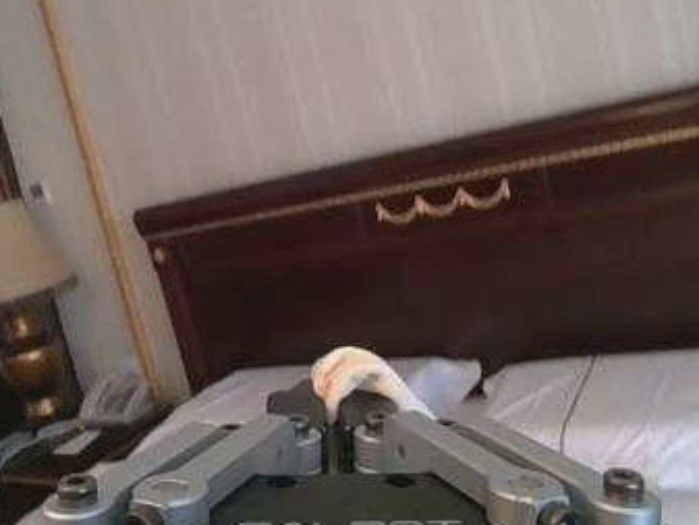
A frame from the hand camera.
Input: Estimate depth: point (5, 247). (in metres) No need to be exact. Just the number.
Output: 2.4
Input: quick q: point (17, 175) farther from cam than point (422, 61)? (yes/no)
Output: yes
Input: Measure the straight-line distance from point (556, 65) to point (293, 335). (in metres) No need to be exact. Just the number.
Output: 1.0
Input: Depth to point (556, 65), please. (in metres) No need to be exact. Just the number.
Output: 1.8
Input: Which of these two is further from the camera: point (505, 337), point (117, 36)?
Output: point (117, 36)
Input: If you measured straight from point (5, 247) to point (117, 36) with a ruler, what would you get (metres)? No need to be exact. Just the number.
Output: 0.7
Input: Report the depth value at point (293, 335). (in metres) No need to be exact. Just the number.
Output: 2.3
